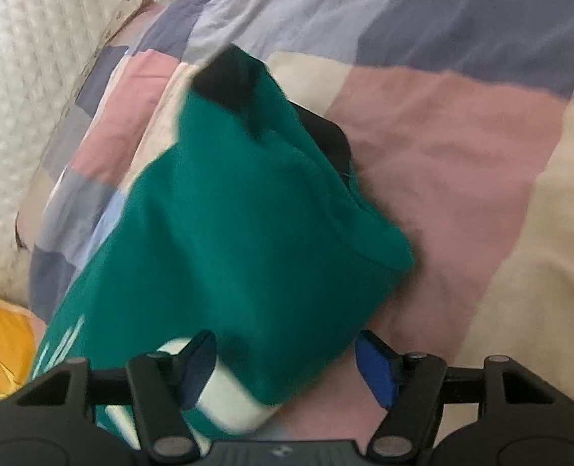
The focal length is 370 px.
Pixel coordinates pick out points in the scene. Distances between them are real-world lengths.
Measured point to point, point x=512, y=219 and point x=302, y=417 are 146mm apart.
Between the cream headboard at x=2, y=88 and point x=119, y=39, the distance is 331mm.
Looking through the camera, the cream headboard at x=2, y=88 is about 673mm away.
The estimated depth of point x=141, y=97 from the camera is 552mm.
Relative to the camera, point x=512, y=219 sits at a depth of 141mm.
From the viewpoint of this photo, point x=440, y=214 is 169mm away.
